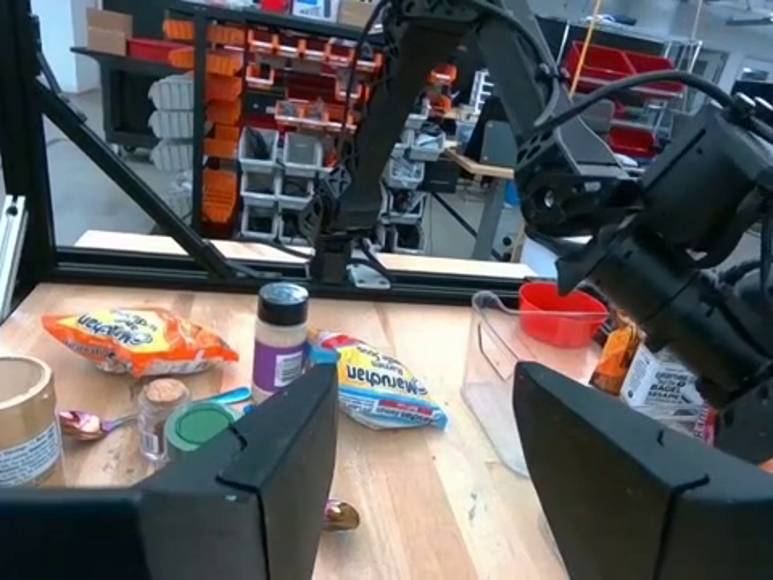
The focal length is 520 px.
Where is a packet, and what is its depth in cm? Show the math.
Position in the image: (384, 397)
Edges: (354, 420), (389, 356)
Size in pixels = √((389 - 354)² + (420 - 356)²) = 73 px
Real size ≈ 6.4 cm
Depth = focal length · real size / size in pixels = 520 · 6.4 / 73 = 45.6 cm
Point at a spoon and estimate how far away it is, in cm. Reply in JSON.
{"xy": [84, 426], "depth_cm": 40.8}
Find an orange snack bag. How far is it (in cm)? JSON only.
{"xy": [137, 340], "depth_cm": 45.8}
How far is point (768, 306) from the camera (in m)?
0.299
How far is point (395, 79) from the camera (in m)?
0.529
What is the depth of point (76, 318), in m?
0.487
